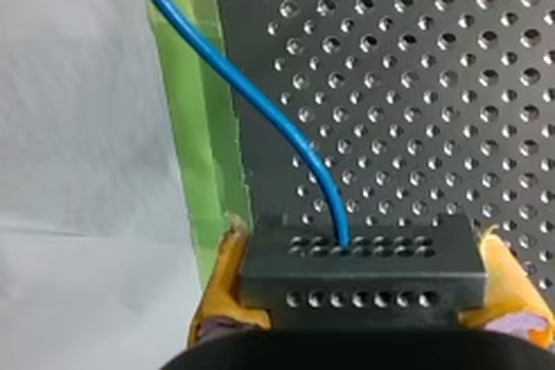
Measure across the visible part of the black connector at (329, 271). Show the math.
Actual size ≈ 3.9 cm
Edge pixels: (242, 271), (483, 271)
Size in the image = 483 - 242 = 241 px
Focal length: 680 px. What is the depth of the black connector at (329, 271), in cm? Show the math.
Distance from the camera = focal length · actual size / size in the image = 680 · 3.9 / 241 = 11.0 cm
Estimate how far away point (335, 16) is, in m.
0.346
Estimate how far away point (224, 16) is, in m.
0.360
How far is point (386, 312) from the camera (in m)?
0.109
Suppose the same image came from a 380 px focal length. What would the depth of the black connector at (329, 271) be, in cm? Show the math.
Distance from the camera = focal length · actual size / size in the image = 380 · 3.9 / 241 = 6.1 cm
